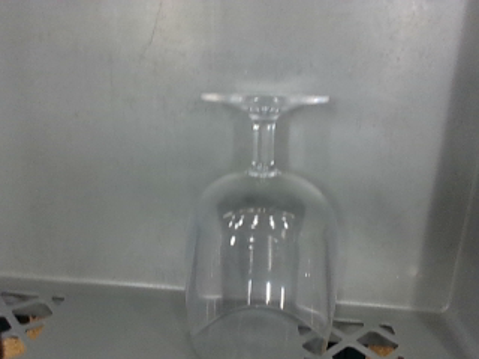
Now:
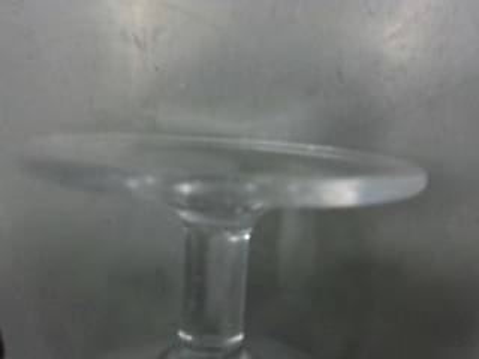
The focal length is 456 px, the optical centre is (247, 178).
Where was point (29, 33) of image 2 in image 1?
[183, 53]
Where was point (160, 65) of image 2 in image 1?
[236, 64]
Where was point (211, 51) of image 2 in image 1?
[257, 57]
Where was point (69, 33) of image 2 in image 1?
[199, 53]
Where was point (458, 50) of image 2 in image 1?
[360, 51]
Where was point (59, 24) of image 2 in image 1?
[195, 49]
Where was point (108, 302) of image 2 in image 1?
[215, 168]
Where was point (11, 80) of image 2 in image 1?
[175, 73]
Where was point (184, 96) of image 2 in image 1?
[246, 76]
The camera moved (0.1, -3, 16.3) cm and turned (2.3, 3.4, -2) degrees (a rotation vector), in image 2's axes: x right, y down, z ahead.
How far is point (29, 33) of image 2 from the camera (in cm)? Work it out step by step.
Match in image 1: (183, 53)
Lens distortion: small
With the camera's turn undone = (183, 53) rotated by (-2.3, -3.4, 2) degrees = (160, 69)
Shift in x = 160 - 29 = 131 px
Pixels from centre = 160 - 247 = -87 px
Depth = (focal length * move right - pixels from centre * move ahead) / shift = (456 * 0.1 - (-87) * 16.3) / 131 = (45.6 - (-1418.1)) / 131 = 1463.7 / 131 = 11.2 cm
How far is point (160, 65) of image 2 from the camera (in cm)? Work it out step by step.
Match in image 1: (236, 64)
Lens distortion: small
With the camera's turn undone = (236, 64) rotated by (-2.3, -3.4, 2) degrees = (213, 82)
Shift in x = 213 - 160 = 53 px
Pixels from centre = 213 - 247 = -34 px
Depth = (focal length * move right - pixels from centre * move ahead) / shift = (456 * 0.1 - (-34) * 16.3) / 53 = (45.6 - (-554.2)) / 53 = 599.8 / 53 = 11.3 cm
